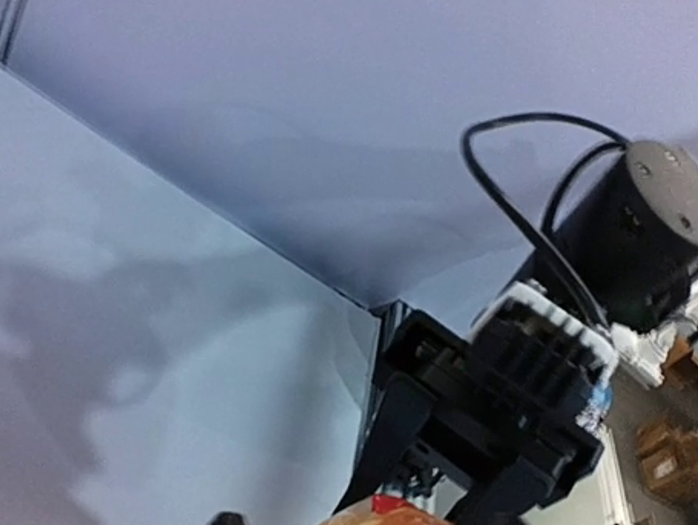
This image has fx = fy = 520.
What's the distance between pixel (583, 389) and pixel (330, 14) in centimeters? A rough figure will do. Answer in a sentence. The distance of pixel (583, 389) from pixel (330, 14) is about 55cm.
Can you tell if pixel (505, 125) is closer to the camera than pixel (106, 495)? no
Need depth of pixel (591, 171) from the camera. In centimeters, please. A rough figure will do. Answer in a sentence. Looking through the camera, pixel (591, 171) is about 60cm away.
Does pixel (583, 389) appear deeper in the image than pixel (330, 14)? no
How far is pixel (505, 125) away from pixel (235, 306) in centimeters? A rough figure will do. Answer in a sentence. The real-world distance between pixel (505, 125) and pixel (235, 306) is approximately 39cm.
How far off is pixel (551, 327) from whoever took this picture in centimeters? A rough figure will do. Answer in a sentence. Along the camera's viewing axis, pixel (551, 327) is 13cm out.
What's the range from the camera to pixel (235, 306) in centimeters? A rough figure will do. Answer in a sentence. Pixel (235, 306) is at a depth of 60cm.
